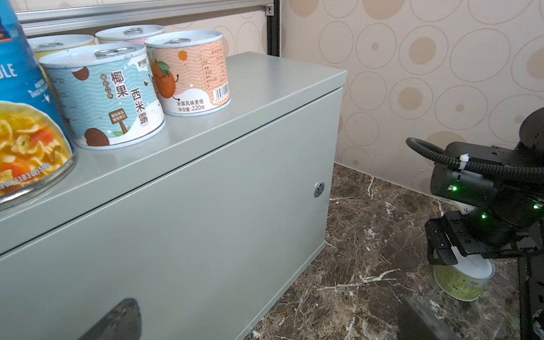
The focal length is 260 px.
Which sits closer to the camera, the spot at pixel (281, 155) or the spot at pixel (482, 15), in this frame?
[A] the spot at pixel (281, 155) [B] the spot at pixel (482, 15)
[A] the spot at pixel (281, 155)
Depth to the spot at pixel (525, 87), please.
[A] 550 millimetres [B] 362 millimetres
[A] 550 millimetres
Quick one: depth of the spot at pixel (8, 53)?
[A] 136 millimetres [B] 95 millimetres
[A] 136 millimetres
the camera and the spot at pixel (468, 32) less than 960 millimetres apart?
[A] No [B] Yes
[B] Yes
Which is further into the scene, the spot at pixel (90, 210) or the spot at pixel (401, 271)?
[A] the spot at pixel (401, 271) [B] the spot at pixel (90, 210)
[A] the spot at pixel (401, 271)
